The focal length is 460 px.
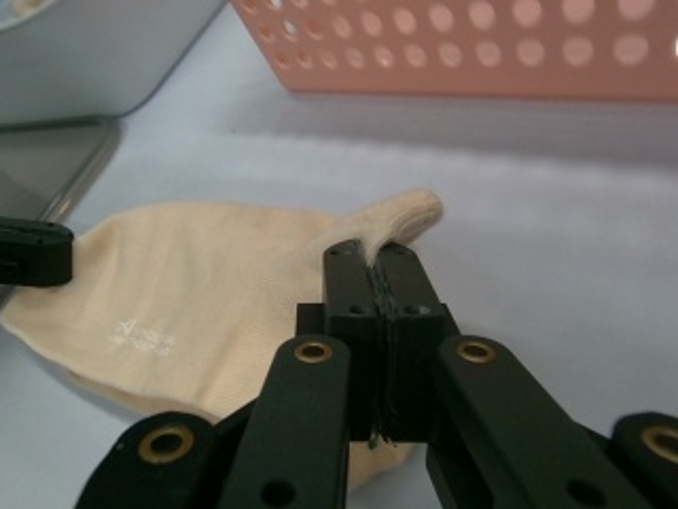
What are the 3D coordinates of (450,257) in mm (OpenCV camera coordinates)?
(37, 1, 153)

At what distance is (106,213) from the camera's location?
0.25 m

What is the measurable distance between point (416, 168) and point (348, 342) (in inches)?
4.64

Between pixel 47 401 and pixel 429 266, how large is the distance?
0.16m

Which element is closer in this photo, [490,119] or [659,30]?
[659,30]

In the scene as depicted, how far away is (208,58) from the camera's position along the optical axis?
319 mm

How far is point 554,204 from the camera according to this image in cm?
14.9

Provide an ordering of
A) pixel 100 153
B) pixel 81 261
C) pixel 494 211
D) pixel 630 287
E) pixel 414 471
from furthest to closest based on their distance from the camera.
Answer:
pixel 100 153, pixel 81 261, pixel 494 211, pixel 630 287, pixel 414 471

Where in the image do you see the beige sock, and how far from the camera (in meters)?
[200, 291], 0.183 meters

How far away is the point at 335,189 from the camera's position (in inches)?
7.58

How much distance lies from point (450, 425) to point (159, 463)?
0.04 metres

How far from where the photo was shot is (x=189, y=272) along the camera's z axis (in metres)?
0.19

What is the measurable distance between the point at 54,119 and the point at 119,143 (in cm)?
9.2

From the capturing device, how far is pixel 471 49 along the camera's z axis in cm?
17.1

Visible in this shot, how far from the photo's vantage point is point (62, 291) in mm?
212

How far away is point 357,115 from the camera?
21.6 cm

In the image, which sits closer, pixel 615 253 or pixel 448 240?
pixel 615 253

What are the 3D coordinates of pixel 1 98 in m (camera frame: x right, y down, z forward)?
(-0.256, -0.118, 0.341)
